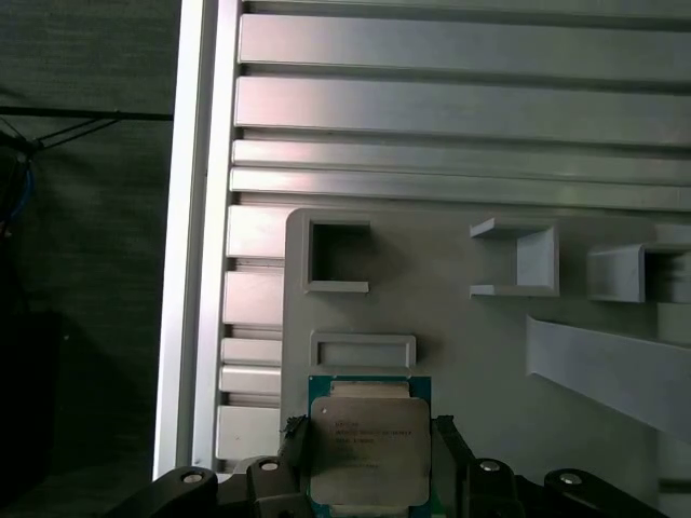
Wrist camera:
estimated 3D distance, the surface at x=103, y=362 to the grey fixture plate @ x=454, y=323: 110.5 centimetres
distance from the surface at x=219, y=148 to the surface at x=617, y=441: 29.0 centimetres
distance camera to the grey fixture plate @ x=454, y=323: 24.7 centimetres
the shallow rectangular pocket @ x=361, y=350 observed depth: 23.7 centimetres
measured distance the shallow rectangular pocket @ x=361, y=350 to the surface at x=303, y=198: 9.6 centimetres
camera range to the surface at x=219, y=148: 25.9 centimetres
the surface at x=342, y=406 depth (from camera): 15.1 centimetres
